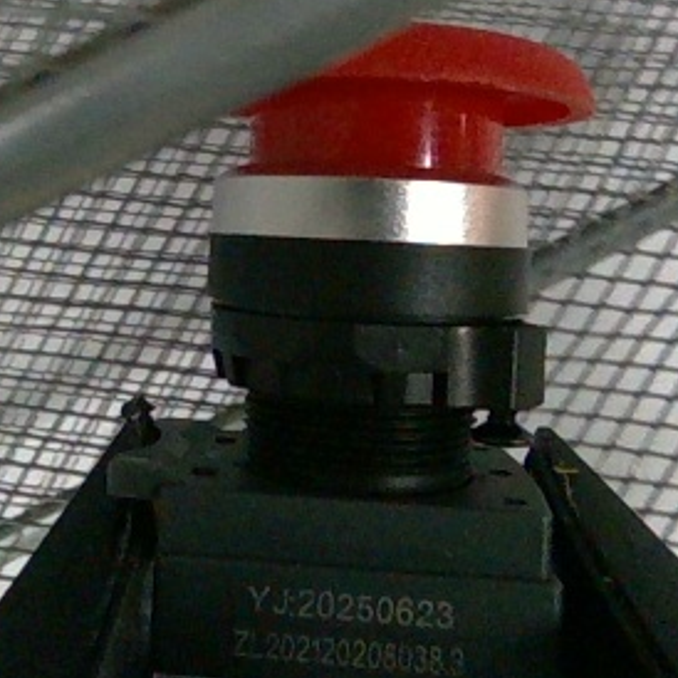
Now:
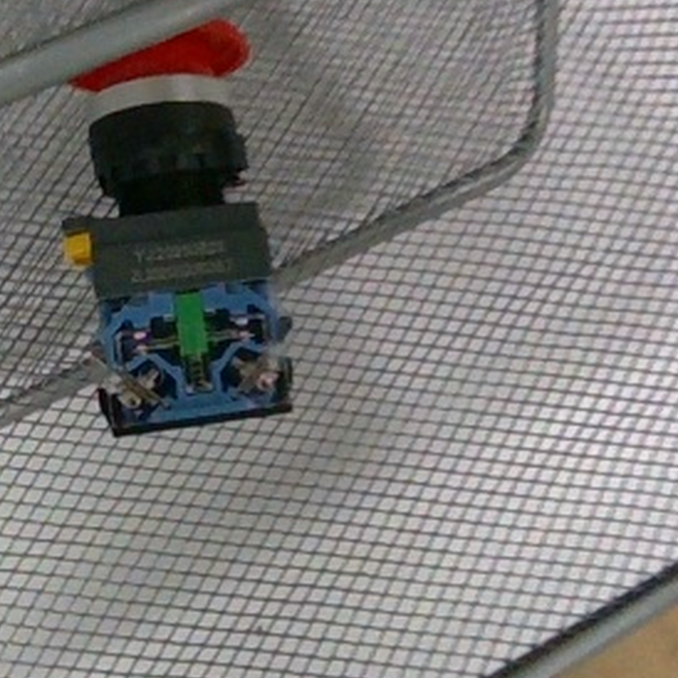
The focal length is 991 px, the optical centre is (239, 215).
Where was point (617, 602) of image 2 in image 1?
out of view
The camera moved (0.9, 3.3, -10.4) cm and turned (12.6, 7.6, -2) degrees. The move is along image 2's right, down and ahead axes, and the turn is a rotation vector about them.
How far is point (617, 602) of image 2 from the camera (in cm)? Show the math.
In image 1: out of view, so can't triangulate
Depth by eye ≈ 16.8 cm
